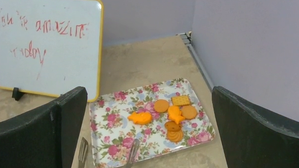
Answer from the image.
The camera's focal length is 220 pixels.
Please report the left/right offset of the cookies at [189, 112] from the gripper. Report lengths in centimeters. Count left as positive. -10.2
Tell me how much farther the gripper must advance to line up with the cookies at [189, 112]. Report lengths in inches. 7.1
